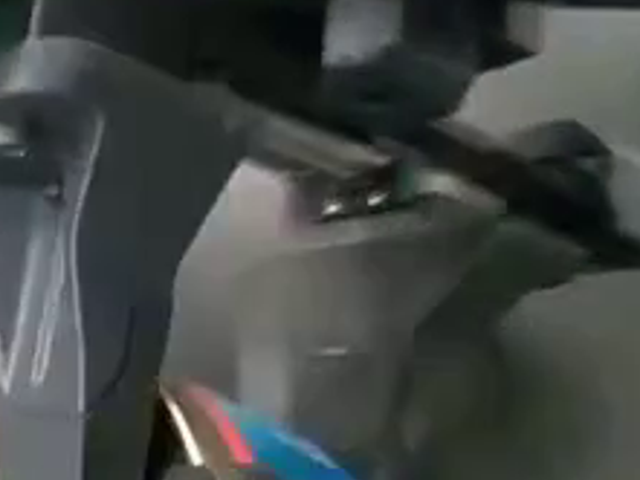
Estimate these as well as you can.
Input: For this image, determine the depth of point column 47, row 250.
Options: 4.2 centimetres | 12.1 centimetres | 7.1 centimetres | 20.7 centimetres
Output: 12.1 centimetres
Input: How long would a straight line from point column 438, row 466 to point column 392, row 180 be?
Options: 6.5 centimetres | 13.5 centimetres | 3.1 centimetres | 28.3 centimetres
Output: 6.5 centimetres
Input: What depth would a depth sensor at the camera report for point column 44, row 122?
Options: 7.6 centimetres | 10.9 centimetres
Output: 10.9 centimetres
Input: What's the length of the vector from point column 163, row 276 to point column 285, row 62?
Options: 3.9 centimetres | 2.6 centimetres
Output: 3.9 centimetres
Input: I need to know which of point column 163, row 276 and point column 438, row 466 is farther from the camera.
Options: point column 163, row 276 | point column 438, row 466
Output: point column 438, row 466
Input: Distance, point column 62, row 215 to point column 44, row 122?
Output: 1.2 centimetres
Input: Is point column 62, row 215 out past 16 centimetres from the camera?
Options: No | Yes
Output: No
